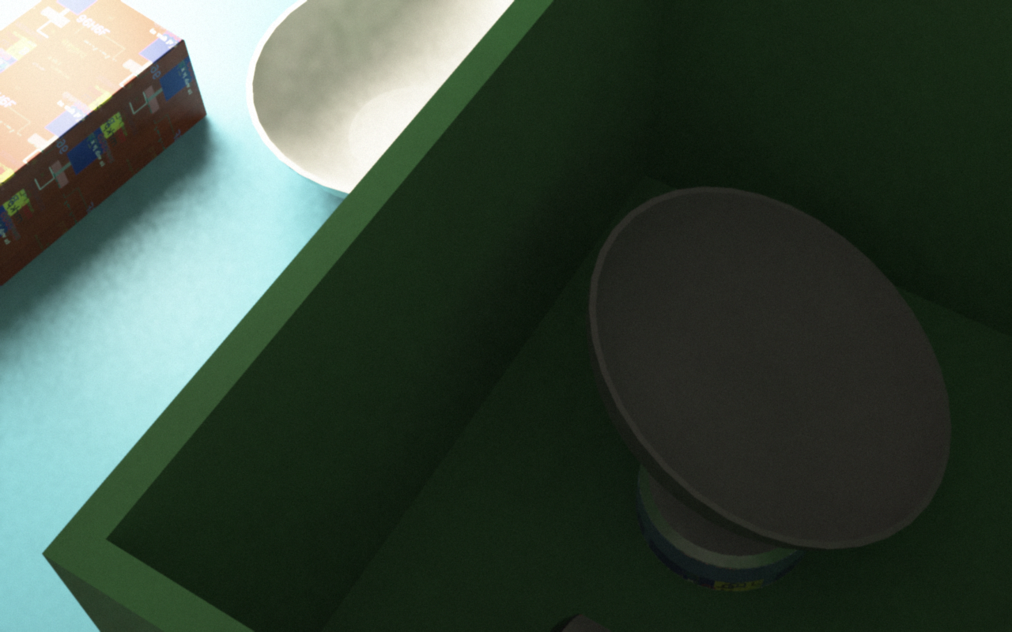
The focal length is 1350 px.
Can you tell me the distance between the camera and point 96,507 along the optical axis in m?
0.413

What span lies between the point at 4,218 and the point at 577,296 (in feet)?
0.991

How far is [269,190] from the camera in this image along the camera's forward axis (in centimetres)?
76.4

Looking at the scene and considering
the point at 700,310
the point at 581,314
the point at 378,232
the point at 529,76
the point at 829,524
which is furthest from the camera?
the point at 581,314

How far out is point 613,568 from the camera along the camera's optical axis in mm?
630

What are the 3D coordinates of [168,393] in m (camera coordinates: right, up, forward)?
(-0.173, -0.039, 0.692)

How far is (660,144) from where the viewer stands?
73.4 cm

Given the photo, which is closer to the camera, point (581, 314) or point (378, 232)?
point (378, 232)

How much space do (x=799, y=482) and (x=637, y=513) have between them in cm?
7.7

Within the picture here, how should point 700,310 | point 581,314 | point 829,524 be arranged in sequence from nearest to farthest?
1. point 829,524
2. point 700,310
3. point 581,314

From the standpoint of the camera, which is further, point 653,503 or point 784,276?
point 784,276

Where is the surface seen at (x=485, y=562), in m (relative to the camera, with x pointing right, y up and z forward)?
(-0.009, -0.116, 0.633)

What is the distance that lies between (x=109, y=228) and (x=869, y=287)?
409 millimetres

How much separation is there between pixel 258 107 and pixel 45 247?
0.141 metres

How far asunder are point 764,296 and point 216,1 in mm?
411

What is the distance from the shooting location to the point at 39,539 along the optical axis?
25.51 inches

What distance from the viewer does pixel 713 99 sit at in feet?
2.246

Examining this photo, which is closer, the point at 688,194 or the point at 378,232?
the point at 378,232

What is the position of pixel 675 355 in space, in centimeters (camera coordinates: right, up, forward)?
(7.8, -1.8, 62.0)

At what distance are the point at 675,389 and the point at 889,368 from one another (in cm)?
10.7

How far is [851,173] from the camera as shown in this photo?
670mm

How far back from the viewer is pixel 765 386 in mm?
631

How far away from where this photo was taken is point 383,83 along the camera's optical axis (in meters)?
0.802
